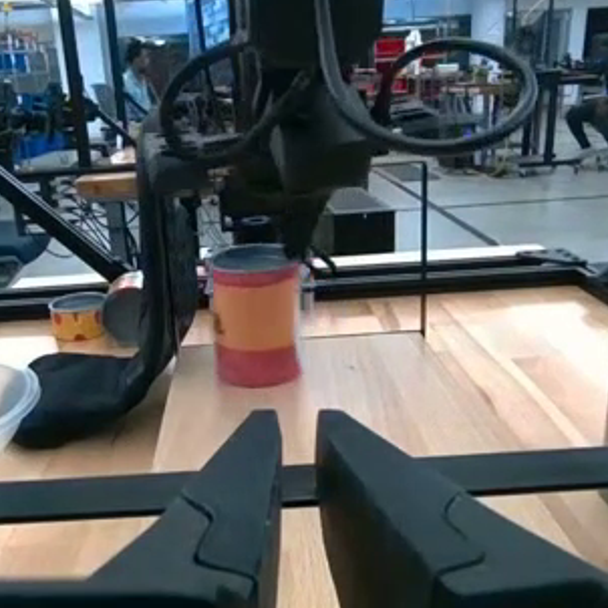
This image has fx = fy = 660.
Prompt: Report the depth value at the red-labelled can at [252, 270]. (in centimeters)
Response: 42.5 cm

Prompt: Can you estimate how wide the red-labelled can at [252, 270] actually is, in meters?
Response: 0.055 m

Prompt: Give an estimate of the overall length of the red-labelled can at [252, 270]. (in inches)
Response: 3.9 in

